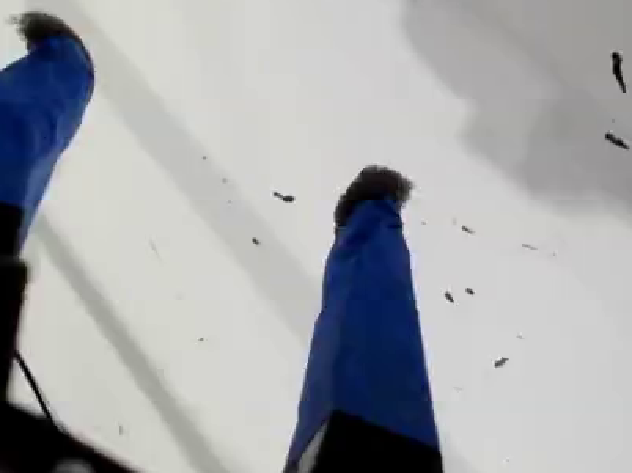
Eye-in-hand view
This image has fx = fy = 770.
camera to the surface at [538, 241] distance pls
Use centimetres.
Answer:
20.9 cm
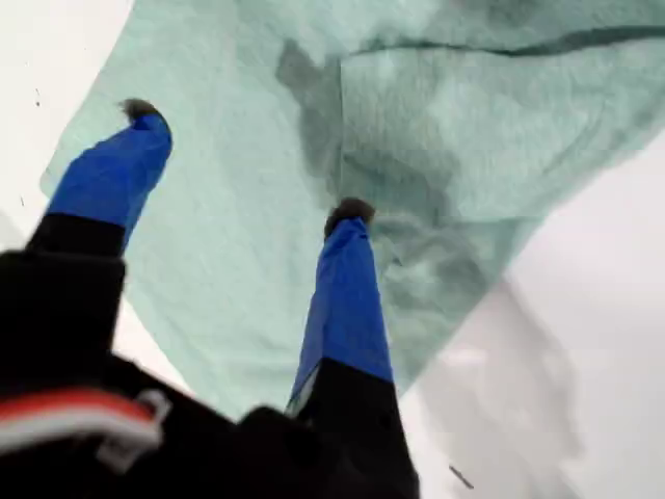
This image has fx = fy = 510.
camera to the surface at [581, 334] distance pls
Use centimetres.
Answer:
23.3 cm
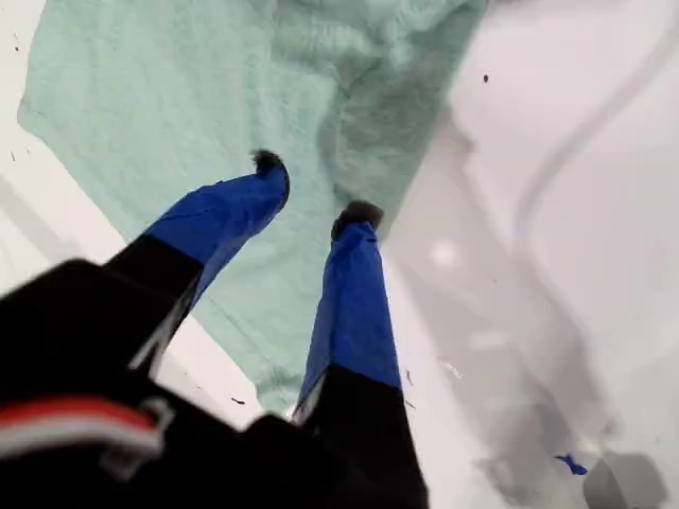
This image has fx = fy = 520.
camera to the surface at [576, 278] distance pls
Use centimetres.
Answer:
21.6 cm
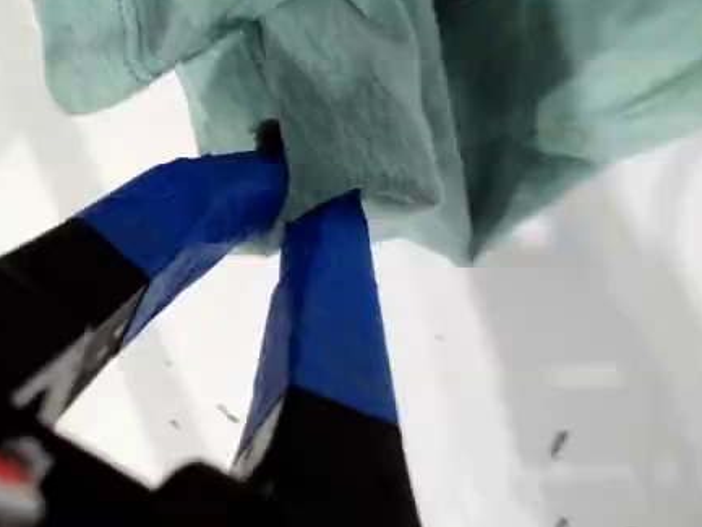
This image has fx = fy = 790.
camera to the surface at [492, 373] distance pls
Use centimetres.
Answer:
29.2 cm
